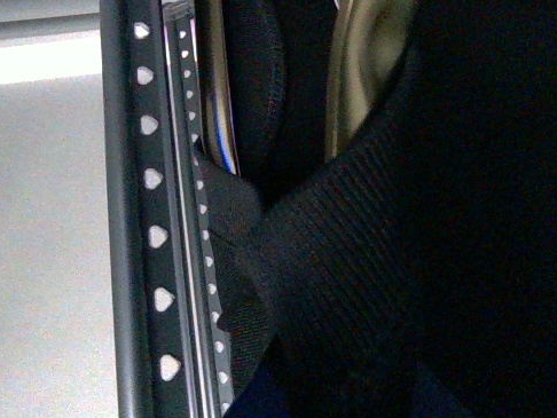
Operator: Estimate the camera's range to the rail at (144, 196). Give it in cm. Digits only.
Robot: 42
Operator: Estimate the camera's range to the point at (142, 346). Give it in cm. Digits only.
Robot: 37
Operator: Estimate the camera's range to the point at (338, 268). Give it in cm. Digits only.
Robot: 7
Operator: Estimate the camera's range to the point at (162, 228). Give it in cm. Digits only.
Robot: 41
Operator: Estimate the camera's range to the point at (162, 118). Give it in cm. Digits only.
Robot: 45
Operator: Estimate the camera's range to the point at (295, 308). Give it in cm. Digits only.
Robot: 7
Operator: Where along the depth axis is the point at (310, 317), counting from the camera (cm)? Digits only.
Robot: 7
